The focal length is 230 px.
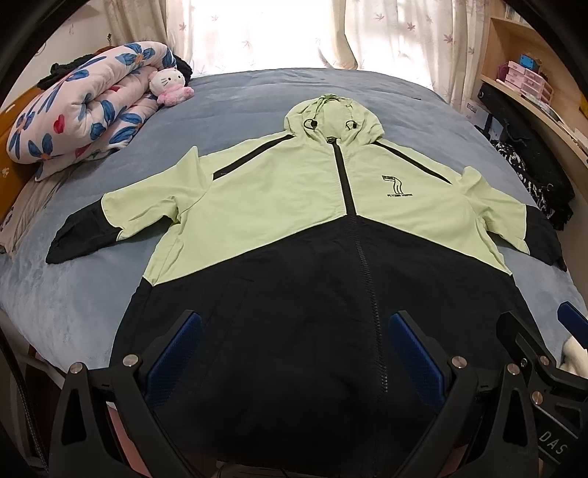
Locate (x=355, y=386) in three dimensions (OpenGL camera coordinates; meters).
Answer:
(0.062, -0.133, -0.185)

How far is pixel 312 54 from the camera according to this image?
91.5cm

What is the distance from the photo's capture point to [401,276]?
0.827 ft

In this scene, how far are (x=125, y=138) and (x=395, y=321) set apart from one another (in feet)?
2.872

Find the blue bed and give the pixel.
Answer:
[74,294]

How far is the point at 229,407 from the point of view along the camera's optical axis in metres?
0.174

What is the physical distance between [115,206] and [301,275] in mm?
407

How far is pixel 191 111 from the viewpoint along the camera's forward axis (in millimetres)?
623

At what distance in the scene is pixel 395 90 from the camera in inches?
29.26

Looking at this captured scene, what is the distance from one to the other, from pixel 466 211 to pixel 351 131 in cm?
31.2

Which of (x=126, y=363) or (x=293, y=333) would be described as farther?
(x=293, y=333)

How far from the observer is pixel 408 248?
284mm

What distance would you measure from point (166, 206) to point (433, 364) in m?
0.378

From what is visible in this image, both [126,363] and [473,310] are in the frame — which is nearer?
[126,363]

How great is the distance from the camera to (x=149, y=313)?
23.1 cm

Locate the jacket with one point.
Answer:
(279, 206)

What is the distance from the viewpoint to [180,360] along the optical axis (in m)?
0.080

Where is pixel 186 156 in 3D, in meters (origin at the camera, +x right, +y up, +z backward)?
(-0.233, 0.203, -0.428)

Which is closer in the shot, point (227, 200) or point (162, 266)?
point (162, 266)
